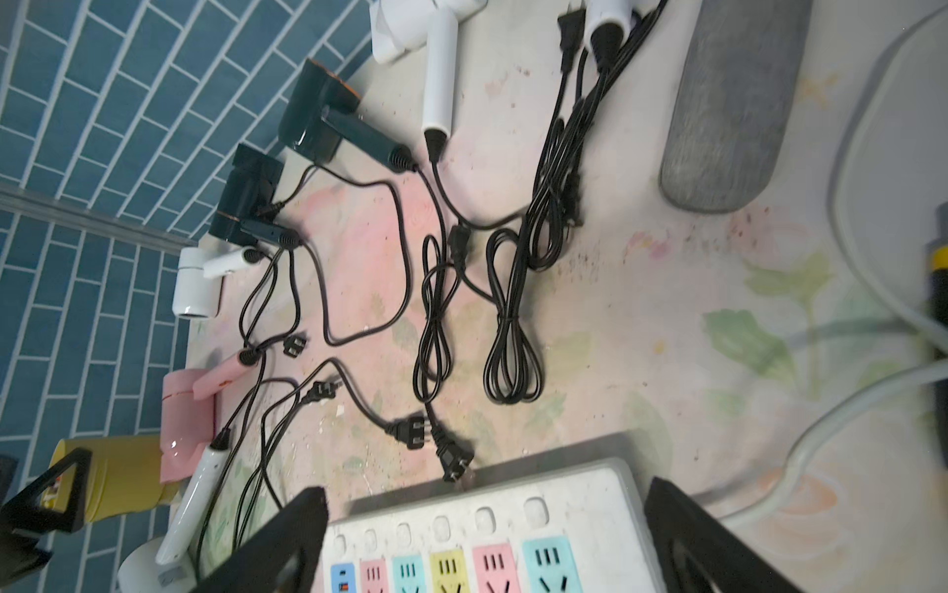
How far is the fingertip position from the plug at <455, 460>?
Measured at the fingertips, my distance to the plug at <455, 460> is 197 millimeters.
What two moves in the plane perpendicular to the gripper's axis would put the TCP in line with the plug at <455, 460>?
The sideways and vertical offset from the gripper's axis to the plug at <455, 460> is 19 millimeters to the left and 145 millimeters down.
